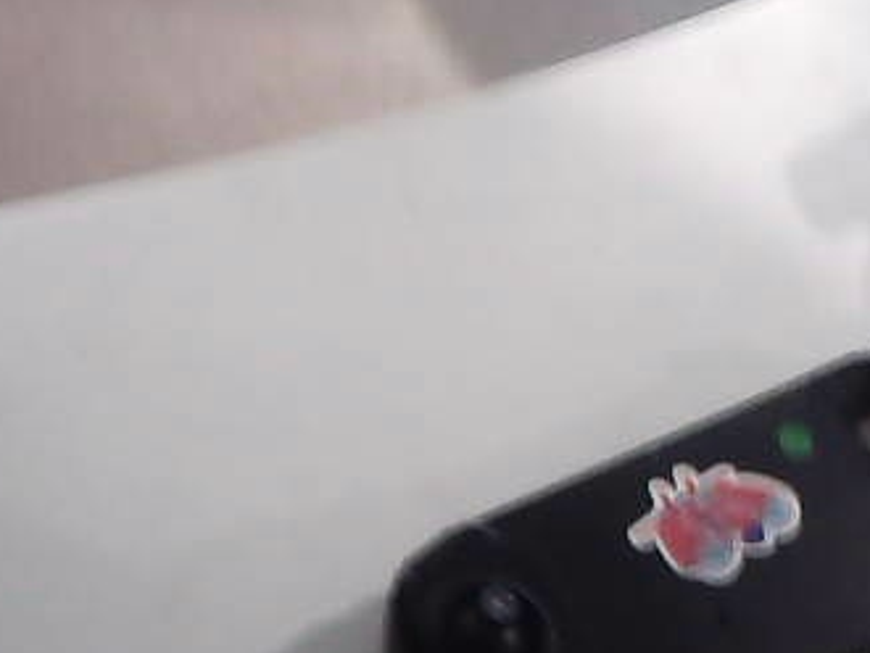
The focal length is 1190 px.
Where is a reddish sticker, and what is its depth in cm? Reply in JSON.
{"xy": [715, 517], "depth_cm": 33.7}
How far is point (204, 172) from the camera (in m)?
0.40
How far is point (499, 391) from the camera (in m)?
0.38
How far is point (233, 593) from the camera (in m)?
0.33
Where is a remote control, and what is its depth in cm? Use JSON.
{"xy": [591, 630], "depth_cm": 31.4}
